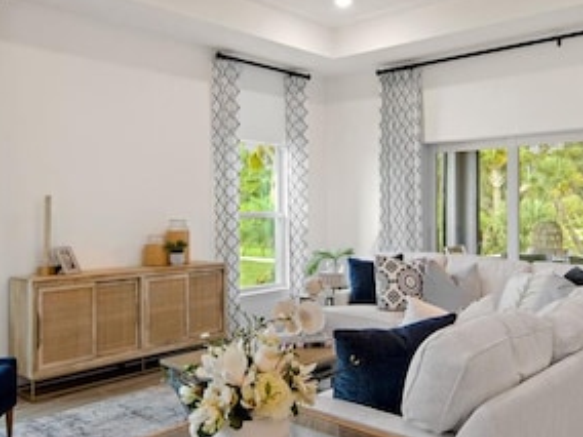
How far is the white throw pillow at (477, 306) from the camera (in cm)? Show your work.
Edges: (457, 315), (496, 301)
Actual size ~ 22.8 cm
Apparent size = sqrt((496 - 457)**2 + (315 - 301)**2) = 41 px
Focal length ~ 610 px
Depth = focal length * actual size / apparent size = 610 * 22.8 / 41 = 339.2 cm
